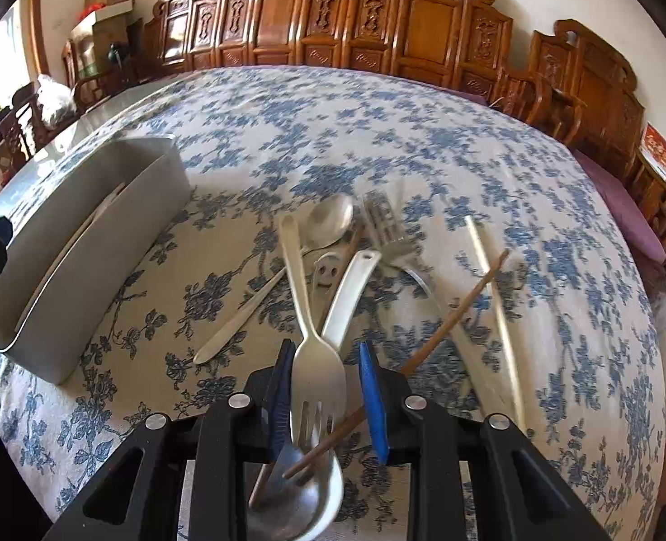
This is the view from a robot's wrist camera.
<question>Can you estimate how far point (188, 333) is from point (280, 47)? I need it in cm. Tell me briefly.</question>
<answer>140.8 cm or so.</answer>
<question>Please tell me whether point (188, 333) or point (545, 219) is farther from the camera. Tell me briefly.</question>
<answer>My answer is point (545, 219).</answer>
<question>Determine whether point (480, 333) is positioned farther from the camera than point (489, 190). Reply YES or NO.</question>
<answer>NO</answer>
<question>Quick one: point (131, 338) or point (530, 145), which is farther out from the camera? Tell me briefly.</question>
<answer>It would be point (530, 145).</answer>
